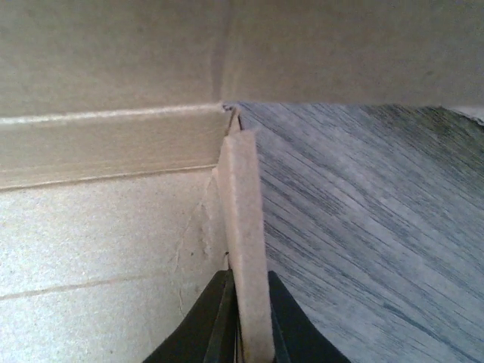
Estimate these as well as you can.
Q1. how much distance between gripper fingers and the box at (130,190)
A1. It measures 5.2cm.

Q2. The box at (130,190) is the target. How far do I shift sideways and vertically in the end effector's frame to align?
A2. Shift 4.1cm left and 2.4cm up.

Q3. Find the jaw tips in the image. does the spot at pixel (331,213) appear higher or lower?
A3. In the image, the spot at pixel (331,213) appears higher than the jaw tips.

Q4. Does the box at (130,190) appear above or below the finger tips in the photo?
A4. The box at (130,190) appears above the finger tips in the photo.

